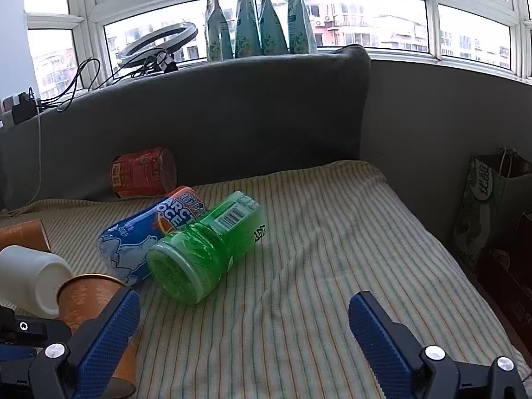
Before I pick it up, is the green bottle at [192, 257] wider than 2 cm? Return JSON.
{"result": true}
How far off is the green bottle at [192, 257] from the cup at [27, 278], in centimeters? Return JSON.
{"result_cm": 17.3}
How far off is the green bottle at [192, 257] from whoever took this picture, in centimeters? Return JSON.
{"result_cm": 22.9}
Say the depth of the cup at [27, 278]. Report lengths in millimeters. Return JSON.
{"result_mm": 218}
